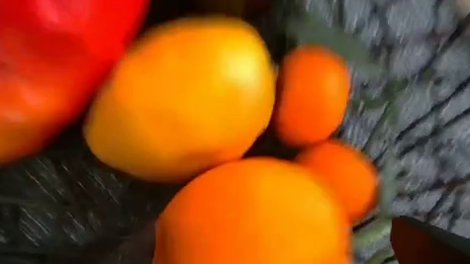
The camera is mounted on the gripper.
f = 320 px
Tell me which way, left or right, the TCP should go for the red pepper @ (14, 64).
Answer: Hmm, left.
Going by the picture from the wrist, should the gripper shift up or shift down to point at the red pepper @ (14, 64)?
Answer: Nudge it up.
Work out how far the red pepper @ (14, 64) is from the camera's viewpoint.
Answer: 9.1 cm or so.
